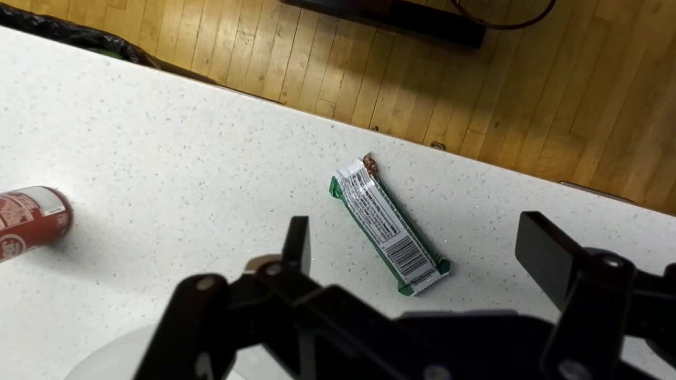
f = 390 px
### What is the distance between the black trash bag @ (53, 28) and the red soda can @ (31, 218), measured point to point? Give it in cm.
About 57.2 cm

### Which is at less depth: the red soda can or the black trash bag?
The red soda can

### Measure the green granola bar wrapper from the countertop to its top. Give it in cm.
About 2.5 cm

